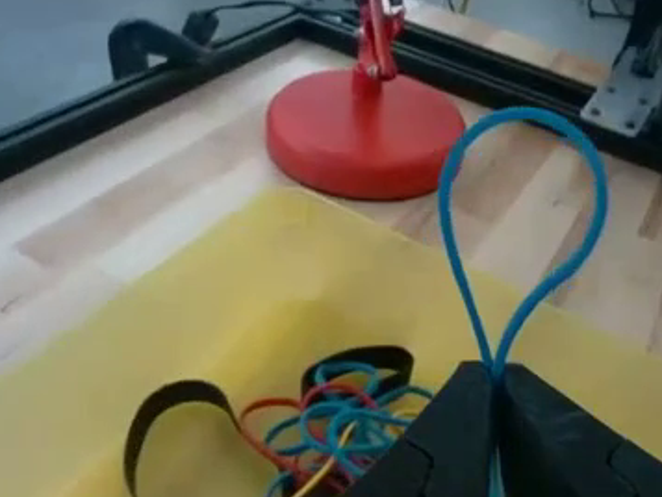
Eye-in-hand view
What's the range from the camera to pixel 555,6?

Pixel 555,6 sits about 122.0 inches away.

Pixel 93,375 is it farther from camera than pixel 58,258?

no

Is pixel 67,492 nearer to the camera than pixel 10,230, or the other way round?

Going with pixel 67,492.

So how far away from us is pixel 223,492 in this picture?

It's roughly 10.0 inches from the lens.

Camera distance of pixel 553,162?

About 18.2 inches.

